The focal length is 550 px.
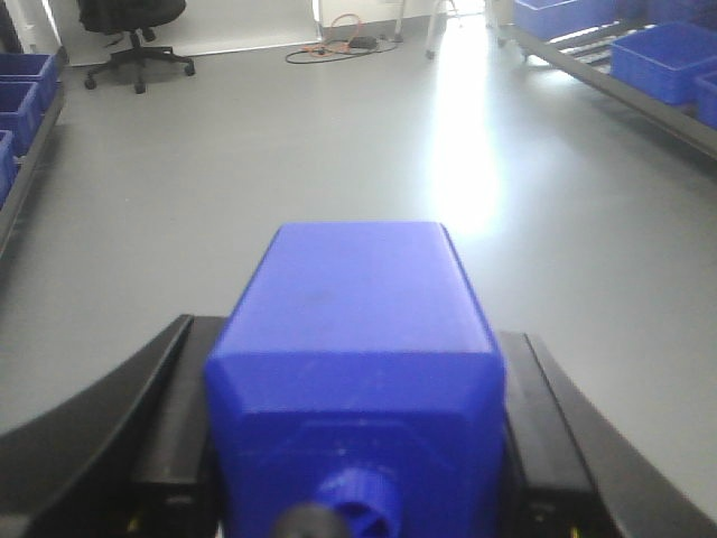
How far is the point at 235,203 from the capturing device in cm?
210.5

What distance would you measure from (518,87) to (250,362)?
304.3 cm

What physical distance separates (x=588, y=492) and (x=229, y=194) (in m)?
2.153

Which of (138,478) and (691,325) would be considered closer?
(138,478)

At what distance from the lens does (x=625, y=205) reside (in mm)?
1932

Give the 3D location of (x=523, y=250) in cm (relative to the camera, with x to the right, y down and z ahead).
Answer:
(56.1, 1.9, 175.8)

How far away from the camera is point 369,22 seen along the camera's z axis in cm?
369.1

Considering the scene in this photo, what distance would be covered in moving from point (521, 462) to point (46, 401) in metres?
1.510

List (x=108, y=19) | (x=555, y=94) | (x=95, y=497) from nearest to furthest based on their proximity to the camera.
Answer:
(x=95, y=497)
(x=555, y=94)
(x=108, y=19)

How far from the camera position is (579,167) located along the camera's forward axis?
2164 millimetres

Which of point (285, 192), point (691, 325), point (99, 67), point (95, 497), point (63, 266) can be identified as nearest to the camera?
point (95, 497)

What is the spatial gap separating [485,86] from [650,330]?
70.99 inches

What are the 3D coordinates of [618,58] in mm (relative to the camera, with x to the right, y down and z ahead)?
(1095, -745, 2249)

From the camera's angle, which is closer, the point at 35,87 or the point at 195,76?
the point at 35,87

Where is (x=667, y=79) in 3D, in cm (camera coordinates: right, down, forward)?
(115.4, -59.5, 201.4)

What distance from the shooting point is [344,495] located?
0.074m

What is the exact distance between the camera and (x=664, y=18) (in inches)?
97.76

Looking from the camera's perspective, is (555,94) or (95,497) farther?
(555,94)

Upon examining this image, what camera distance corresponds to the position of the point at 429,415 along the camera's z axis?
0.242 feet

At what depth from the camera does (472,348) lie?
0.262ft

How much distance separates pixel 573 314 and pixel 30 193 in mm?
2044

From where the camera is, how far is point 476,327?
8.5 cm

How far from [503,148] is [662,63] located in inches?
25.81
